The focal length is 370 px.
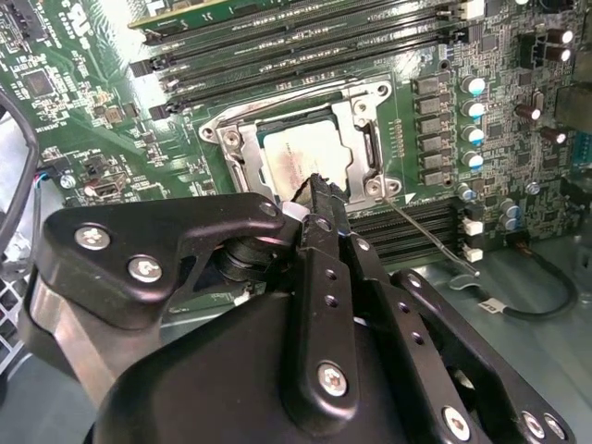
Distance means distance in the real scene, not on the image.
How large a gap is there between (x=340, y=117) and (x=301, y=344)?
14.3cm

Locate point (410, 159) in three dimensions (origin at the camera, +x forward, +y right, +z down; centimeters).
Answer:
(20.7, 6.5, -3.4)

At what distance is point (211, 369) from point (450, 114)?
0.184 meters

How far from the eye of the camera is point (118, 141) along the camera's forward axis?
0.198 metres

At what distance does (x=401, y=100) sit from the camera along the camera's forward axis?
0.190 metres

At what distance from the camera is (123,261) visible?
0.225 feet

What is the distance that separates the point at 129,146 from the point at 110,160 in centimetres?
1.5

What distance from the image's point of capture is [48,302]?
0.224ft

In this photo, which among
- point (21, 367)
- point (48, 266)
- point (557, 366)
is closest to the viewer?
point (48, 266)

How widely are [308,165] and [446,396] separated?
145 mm

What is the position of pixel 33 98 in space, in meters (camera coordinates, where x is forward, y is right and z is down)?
(0.186, -0.133, -0.062)

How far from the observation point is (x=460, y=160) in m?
0.208

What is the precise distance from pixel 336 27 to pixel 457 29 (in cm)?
5.4

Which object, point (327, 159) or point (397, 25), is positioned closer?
point (397, 25)

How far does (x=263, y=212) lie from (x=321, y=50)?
0.106m

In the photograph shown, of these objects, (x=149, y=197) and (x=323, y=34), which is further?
(x=149, y=197)

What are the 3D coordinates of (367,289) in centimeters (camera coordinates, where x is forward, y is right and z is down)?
(10.0, 2.0, 1.9)

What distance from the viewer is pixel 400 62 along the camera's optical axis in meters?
0.181

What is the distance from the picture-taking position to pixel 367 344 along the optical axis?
0.278 ft

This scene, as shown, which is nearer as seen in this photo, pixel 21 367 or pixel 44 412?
pixel 44 412

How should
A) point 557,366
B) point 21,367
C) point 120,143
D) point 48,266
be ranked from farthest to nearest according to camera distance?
point 21,367 → point 120,143 → point 557,366 → point 48,266

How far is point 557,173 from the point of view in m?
0.213

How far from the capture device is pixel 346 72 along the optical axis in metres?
0.182
